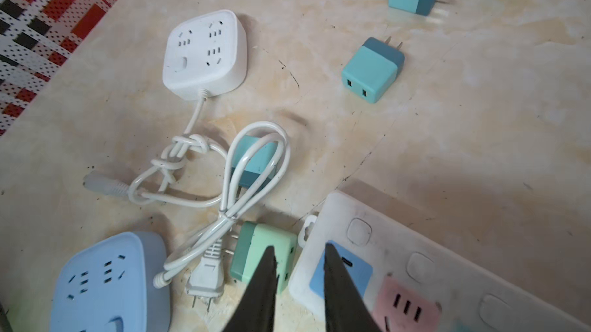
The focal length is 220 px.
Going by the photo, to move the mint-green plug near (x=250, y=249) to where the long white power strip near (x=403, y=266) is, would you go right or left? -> Right.
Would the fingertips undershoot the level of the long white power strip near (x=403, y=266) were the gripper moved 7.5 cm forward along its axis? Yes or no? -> No.
